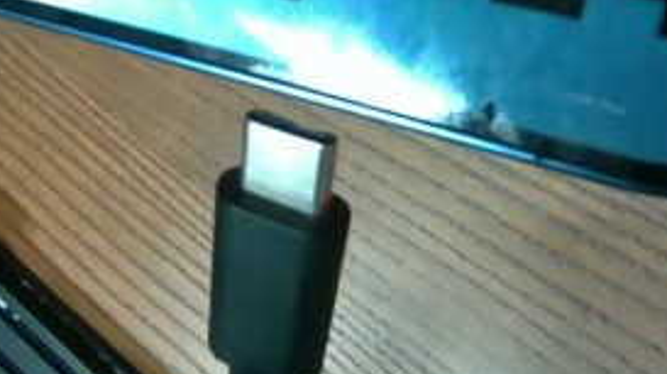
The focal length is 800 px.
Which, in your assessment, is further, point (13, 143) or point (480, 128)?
point (13, 143)

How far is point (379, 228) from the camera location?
277 millimetres

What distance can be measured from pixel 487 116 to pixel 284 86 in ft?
0.05

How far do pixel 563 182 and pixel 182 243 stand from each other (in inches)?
5.64

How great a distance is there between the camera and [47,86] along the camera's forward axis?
0.32m

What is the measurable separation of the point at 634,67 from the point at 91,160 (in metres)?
0.29

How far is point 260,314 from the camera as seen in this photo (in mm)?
89

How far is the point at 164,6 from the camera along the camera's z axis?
5.9 cm

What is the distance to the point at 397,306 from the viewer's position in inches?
10.96

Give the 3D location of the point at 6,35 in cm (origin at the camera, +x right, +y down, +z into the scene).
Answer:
(-13.8, -6.4, 32.3)

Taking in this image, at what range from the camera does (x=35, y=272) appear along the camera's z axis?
338 millimetres

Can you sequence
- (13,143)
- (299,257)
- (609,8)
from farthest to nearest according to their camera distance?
(13,143) → (299,257) → (609,8)

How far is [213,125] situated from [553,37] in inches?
9.91

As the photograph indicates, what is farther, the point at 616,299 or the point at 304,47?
the point at 616,299

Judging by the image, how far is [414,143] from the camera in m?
0.27

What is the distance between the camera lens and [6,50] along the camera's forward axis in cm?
32.5

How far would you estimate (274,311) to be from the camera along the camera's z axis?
8.8 centimetres

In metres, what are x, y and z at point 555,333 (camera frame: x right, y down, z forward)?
(0.071, 0.047, 0.260)

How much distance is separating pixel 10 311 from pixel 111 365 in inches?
1.99

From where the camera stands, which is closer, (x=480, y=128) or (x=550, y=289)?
(x=480, y=128)

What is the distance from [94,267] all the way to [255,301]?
255mm

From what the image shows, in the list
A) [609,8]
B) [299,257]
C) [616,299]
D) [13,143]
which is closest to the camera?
[609,8]

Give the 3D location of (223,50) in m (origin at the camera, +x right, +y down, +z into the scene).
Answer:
(-0.008, -0.010, 0.059)
